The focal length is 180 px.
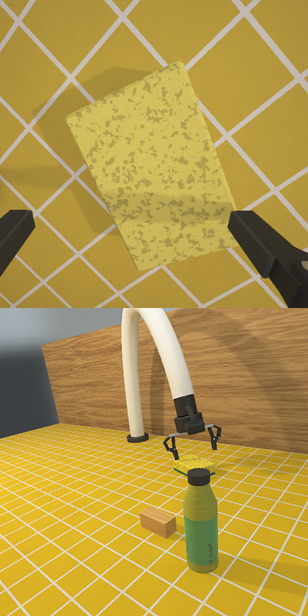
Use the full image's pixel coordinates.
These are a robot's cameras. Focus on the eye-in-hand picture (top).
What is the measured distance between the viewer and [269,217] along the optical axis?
133mm

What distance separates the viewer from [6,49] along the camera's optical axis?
0.109 meters

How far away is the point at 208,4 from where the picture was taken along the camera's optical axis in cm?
10.6

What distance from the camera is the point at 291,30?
0.360ft

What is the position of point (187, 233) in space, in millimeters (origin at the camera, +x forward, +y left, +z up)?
(101, -18, -45)

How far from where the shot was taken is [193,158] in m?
0.092

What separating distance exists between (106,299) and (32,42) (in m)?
0.211

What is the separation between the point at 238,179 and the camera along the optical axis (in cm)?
12.7

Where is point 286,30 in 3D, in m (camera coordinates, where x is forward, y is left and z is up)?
(0.110, -0.073, 0.068)

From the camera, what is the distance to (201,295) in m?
0.147

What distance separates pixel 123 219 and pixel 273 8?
0.474 feet

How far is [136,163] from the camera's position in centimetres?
9.3

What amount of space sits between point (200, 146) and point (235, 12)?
81 mm

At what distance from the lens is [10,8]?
0.342 ft

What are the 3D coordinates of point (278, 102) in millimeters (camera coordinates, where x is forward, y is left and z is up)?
(117, -73, 31)
